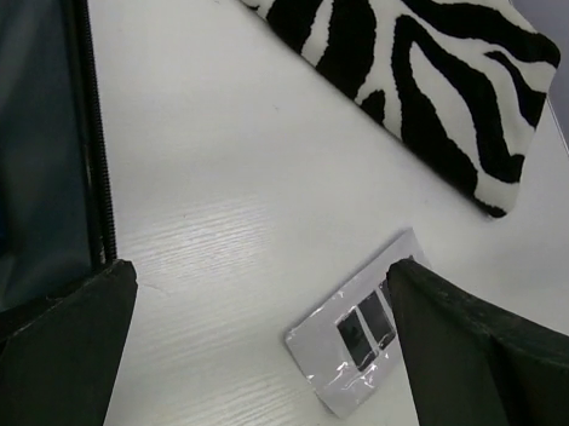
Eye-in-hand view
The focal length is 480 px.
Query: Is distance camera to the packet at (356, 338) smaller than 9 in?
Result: No.
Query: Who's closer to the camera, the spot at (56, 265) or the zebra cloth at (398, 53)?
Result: The spot at (56, 265).
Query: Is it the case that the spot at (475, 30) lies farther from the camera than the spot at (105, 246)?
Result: Yes.
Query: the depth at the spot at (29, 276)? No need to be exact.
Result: Approx. 10 in.
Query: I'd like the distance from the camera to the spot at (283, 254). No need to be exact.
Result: Approx. 15 in.
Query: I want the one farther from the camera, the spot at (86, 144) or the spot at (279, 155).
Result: The spot at (279, 155).
